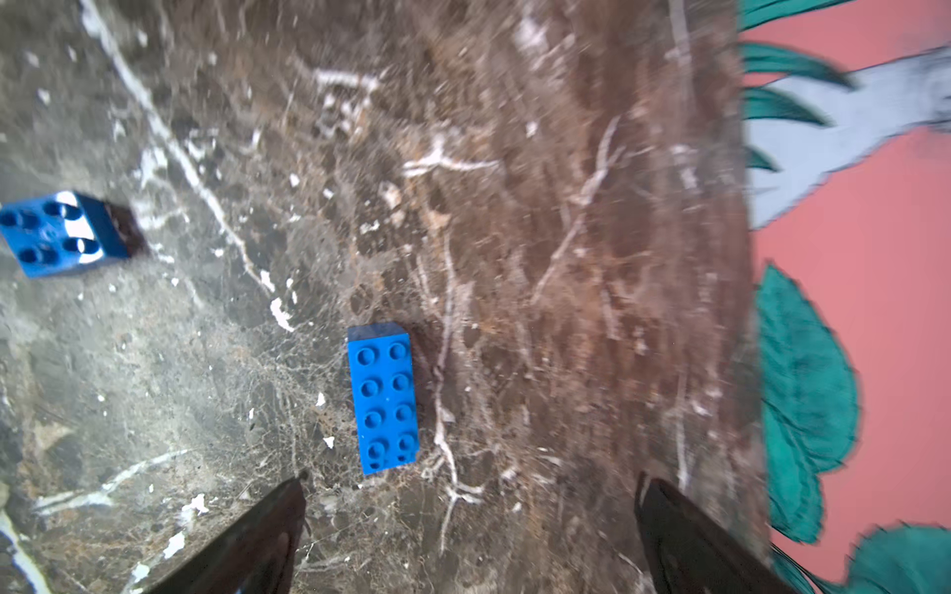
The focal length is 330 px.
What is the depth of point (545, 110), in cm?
26.4
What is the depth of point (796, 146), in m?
0.341
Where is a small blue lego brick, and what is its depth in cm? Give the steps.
Position in the image: (378, 343)
Endpoints: (353, 401), (414, 394)
Size in the image = √((414 - 353)² + (401 - 394)²) = 61 px
Actual size ≈ 3.2 cm
Distance from the camera = focal length × actual size / size in the image = 330 × 3.2 / 61 = 17.3 cm
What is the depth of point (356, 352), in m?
0.170
